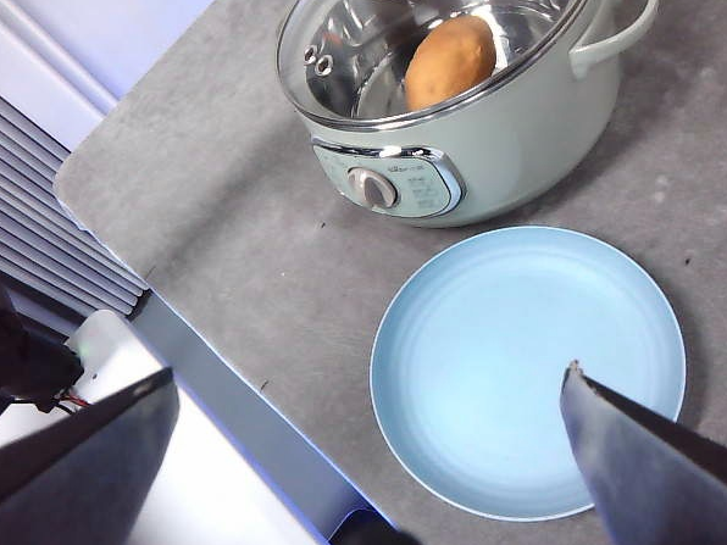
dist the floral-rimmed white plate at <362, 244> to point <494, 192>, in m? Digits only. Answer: Not in frame
Compare the depth of point <143, 90> and point <721, 427>; which is closer to the camera? Answer: point <721, 427>
What's the depth to point <281, 382>, in m? Digits only. Answer: 0.456
Find the plate. Give the pixel, then the depth in m. Answer: <527, 371>, 0.369 metres
